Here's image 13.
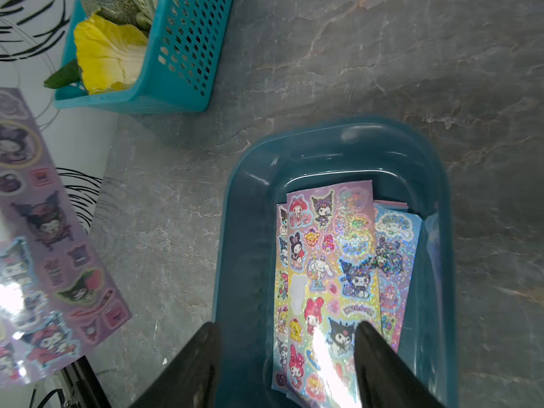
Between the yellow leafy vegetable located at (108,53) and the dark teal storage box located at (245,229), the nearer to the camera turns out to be the dark teal storage box.
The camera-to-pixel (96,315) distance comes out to 18.1 centimetres.
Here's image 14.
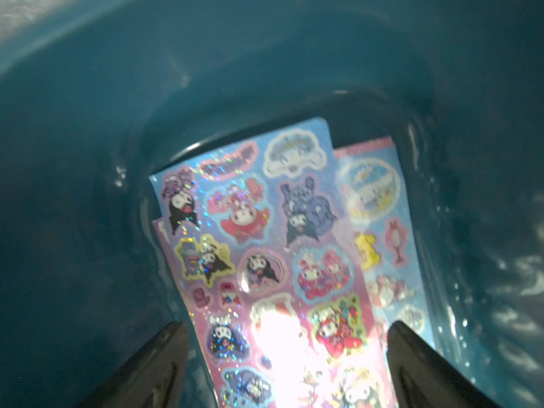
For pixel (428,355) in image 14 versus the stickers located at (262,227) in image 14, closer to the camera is pixel (428,355) in image 14.
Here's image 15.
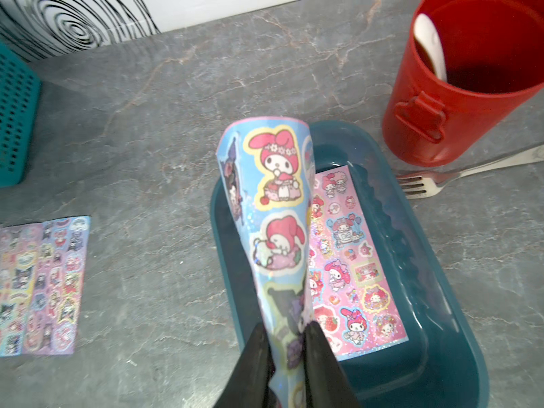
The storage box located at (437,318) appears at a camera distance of 17.8 centimetres.
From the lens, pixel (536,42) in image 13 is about 14.4 centimetres away.
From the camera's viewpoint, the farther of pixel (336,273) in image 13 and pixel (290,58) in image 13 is pixel (290,58) in image 13.
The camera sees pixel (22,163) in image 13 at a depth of 15.6 centimetres.
